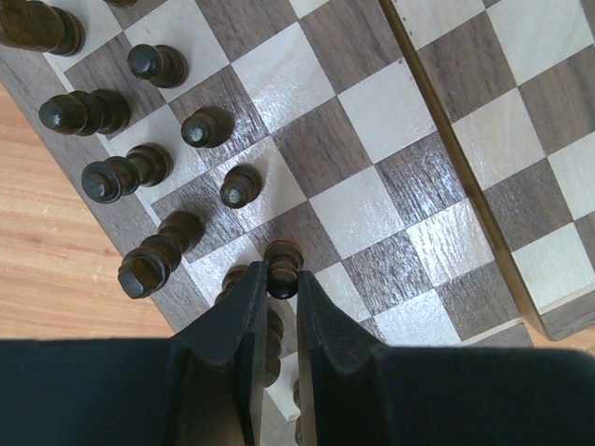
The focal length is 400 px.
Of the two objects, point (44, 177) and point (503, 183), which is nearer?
point (503, 183)

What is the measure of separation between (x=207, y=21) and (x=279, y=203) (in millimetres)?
74

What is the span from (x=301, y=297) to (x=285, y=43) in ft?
0.318

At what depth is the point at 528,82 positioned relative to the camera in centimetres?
15.4

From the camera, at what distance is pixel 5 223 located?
0.649 feet

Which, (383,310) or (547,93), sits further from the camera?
(383,310)

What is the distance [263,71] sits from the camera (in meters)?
0.154

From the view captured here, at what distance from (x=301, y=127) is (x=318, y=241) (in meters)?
0.048

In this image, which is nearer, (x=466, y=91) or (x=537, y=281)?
(x=466, y=91)

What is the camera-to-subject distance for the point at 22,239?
20.0 centimetres

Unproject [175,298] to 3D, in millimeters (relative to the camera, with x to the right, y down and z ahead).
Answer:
(-56, 35, 181)

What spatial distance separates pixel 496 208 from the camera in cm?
16.7

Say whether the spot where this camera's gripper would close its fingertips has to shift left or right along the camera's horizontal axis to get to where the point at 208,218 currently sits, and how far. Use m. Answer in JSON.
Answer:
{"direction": "left", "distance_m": 0.032}

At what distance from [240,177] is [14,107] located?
0.124 metres

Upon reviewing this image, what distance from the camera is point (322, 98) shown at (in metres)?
0.156

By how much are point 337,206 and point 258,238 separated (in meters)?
0.036

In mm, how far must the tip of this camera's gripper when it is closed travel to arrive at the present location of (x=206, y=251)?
43

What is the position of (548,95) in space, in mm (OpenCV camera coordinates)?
(95, -49, 155)

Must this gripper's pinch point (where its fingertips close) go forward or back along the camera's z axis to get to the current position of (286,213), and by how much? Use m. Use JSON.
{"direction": "forward", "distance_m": 0.020}

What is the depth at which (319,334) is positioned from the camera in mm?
84

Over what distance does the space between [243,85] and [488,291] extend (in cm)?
13.5

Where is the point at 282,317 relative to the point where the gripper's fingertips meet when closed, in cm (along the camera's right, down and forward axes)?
(-0.1, 2.3, 3.4)

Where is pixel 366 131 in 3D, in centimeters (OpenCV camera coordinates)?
(2.7, -3.6, 15.9)

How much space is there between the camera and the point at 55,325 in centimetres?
21.3

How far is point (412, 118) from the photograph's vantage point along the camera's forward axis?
158mm
